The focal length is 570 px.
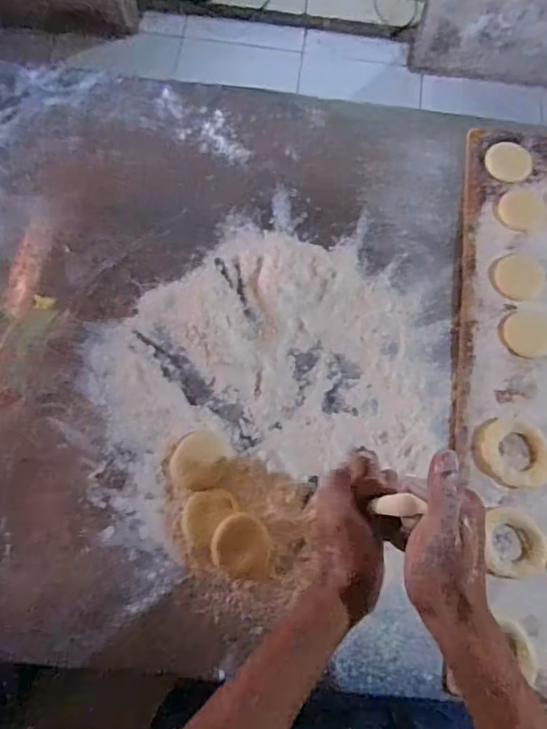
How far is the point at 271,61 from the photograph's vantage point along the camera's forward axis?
1900mm

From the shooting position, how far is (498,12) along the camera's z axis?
167.0 centimetres

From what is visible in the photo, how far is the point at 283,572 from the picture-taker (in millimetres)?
506

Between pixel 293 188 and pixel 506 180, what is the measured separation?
9.61 inches

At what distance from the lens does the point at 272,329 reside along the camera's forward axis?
58.8 centimetres

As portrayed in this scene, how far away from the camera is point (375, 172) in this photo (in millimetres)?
654

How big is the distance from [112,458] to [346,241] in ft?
1.11

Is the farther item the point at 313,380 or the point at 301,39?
the point at 301,39

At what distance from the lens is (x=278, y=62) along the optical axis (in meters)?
1.91

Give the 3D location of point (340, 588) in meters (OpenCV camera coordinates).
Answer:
(0.049, 0.160, 0.395)

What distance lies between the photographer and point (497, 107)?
189.3cm

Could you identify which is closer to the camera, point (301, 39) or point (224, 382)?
point (224, 382)

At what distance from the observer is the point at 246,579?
0.51 metres

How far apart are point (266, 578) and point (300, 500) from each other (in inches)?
2.95

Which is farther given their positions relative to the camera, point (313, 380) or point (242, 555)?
point (313, 380)

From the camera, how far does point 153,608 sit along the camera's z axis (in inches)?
19.64

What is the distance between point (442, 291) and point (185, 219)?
0.959ft

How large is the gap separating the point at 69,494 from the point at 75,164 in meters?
0.37

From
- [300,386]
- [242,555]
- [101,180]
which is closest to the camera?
[242,555]

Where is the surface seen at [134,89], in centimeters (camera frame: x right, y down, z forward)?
(-16.1, -32.1, 68.4)

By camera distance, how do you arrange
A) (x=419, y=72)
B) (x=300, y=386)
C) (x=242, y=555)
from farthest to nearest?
1. (x=419, y=72)
2. (x=300, y=386)
3. (x=242, y=555)

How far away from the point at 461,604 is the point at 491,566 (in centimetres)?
16.2

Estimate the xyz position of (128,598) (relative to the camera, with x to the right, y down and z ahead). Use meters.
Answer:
(-0.127, 0.208, 0.503)
